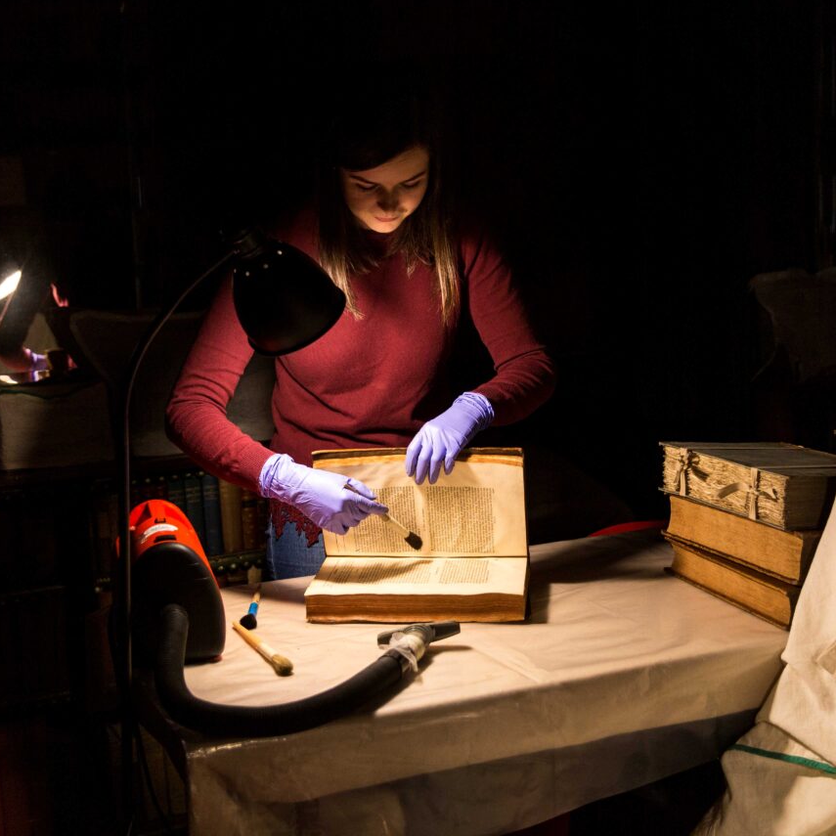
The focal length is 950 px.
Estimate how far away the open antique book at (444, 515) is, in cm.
157.0
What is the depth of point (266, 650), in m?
1.301
